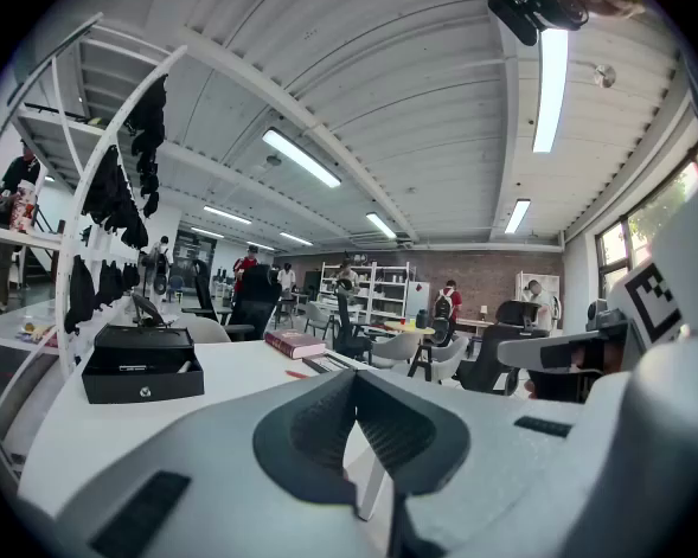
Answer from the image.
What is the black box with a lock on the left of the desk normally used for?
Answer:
It is normally used for keeping money or small valuables locked away.
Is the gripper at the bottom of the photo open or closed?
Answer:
Closed, with the fingertips together.
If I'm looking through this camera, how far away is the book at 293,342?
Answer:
About 0.59 meters.
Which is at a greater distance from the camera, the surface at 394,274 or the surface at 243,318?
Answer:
The surface at 394,274, it's more distant.
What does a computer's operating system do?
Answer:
It manages the computer's hardware and lets other programs run on it.
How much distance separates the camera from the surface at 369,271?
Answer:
Maybe 4.85 meters.
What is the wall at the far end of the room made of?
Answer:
It appears to be made of brick.
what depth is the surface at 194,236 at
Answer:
It's roughly 3.79 meters from the lens.
